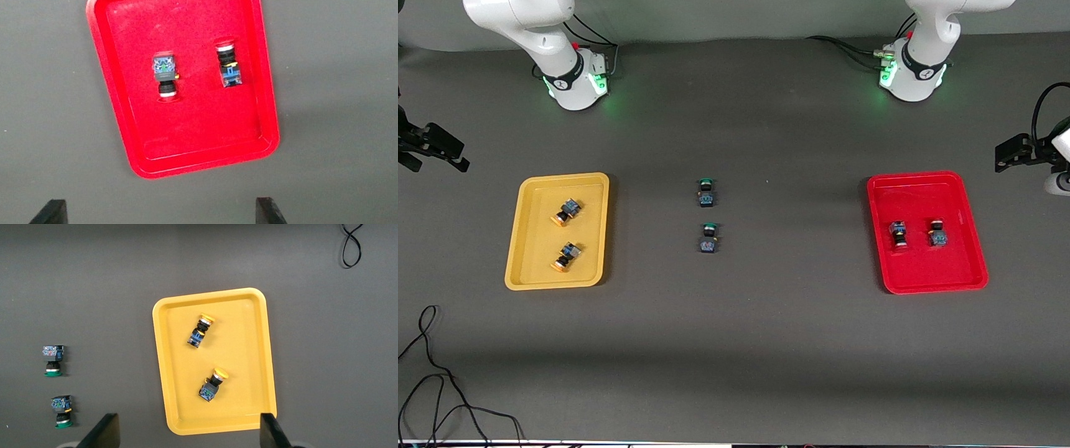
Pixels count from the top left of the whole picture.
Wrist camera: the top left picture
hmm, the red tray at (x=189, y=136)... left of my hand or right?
Right.
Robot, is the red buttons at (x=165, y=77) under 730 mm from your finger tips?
Yes.
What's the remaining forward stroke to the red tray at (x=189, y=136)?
About 41.6 cm.
